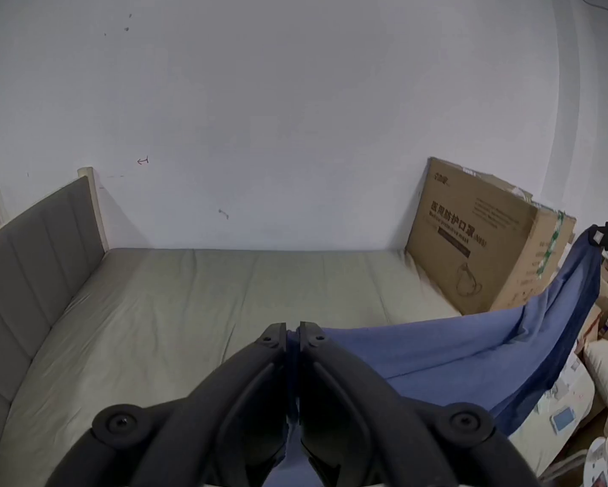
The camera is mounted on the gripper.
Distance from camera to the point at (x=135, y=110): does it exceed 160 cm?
No
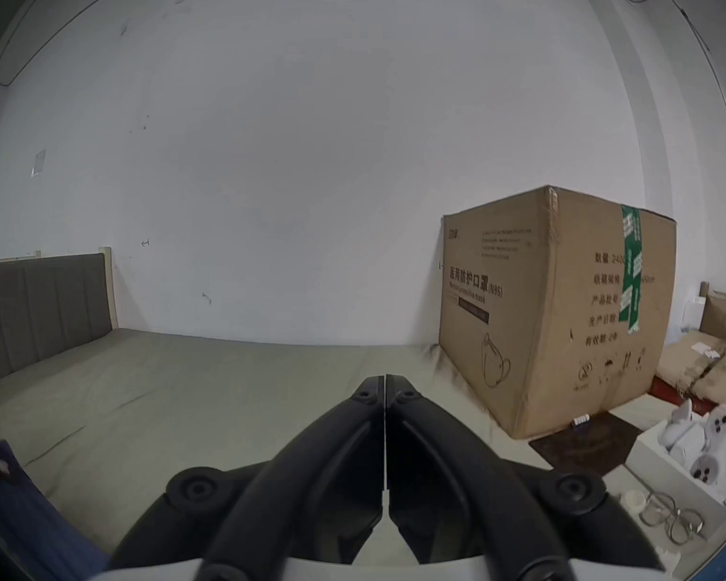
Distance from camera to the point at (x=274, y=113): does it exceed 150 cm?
No
